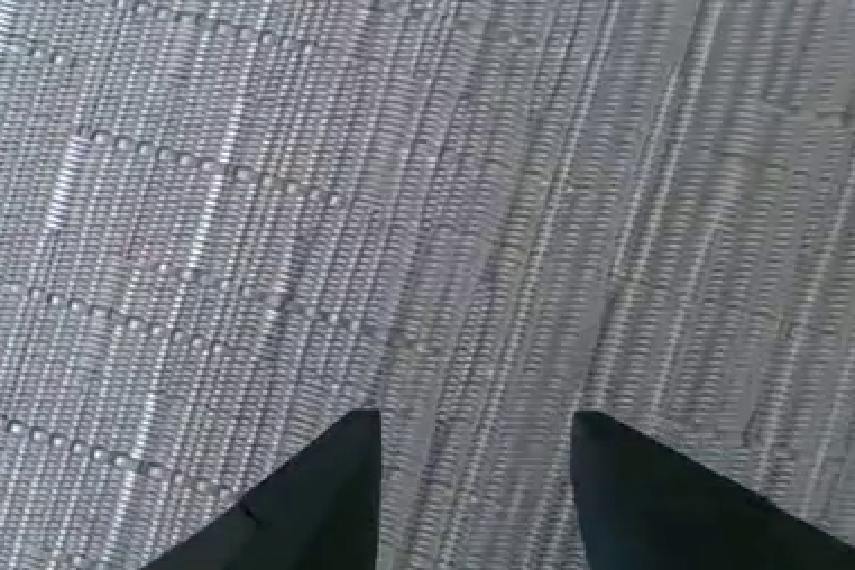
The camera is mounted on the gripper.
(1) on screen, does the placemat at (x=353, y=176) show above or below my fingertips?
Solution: Above
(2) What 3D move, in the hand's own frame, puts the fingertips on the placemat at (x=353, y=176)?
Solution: 2.0 cm to the left; 3.5 cm up; 3.7 cm forward
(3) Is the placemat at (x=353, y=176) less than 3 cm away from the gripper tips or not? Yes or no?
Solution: No
